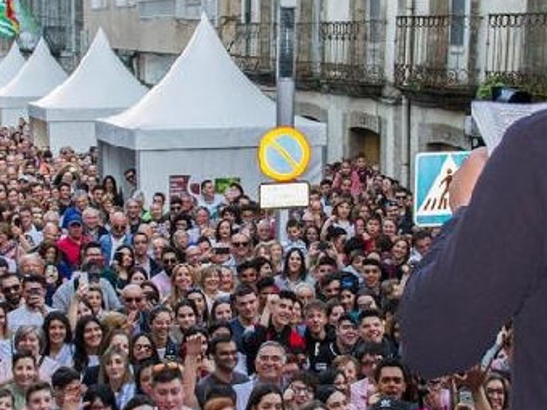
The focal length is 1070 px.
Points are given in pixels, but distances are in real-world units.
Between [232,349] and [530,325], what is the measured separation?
18.4 feet

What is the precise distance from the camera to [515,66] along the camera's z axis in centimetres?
1415

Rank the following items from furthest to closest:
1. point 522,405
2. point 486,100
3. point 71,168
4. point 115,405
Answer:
point 71,168 → point 115,405 → point 486,100 → point 522,405

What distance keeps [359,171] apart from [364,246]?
6005mm

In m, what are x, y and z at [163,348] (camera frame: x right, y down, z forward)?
(-0.80, 1.04, 7.75)

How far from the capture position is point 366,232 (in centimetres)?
1169

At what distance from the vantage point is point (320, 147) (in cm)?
1506

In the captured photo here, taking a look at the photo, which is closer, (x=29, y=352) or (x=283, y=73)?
(x=29, y=352)

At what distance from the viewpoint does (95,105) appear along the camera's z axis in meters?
22.1

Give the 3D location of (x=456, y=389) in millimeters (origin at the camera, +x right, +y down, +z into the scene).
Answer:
(1017, 1034, 6060)

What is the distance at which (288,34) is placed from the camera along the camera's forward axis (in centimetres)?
969

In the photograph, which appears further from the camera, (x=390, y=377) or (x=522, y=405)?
(x=390, y=377)

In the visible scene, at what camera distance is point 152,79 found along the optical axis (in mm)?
28898

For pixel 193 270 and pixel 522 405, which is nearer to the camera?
pixel 522 405

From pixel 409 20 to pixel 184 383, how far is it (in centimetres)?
1079

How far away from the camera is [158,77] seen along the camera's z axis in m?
28.6

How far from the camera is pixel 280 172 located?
935 centimetres

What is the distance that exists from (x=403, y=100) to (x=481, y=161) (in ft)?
50.3

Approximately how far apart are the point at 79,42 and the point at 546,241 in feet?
121

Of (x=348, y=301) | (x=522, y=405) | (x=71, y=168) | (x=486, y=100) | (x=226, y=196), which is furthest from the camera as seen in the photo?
(x=71, y=168)

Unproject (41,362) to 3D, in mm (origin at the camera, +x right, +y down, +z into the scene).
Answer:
(-1614, 1096, 7353)

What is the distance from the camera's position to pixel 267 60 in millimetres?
22058

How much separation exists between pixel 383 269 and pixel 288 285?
100 cm
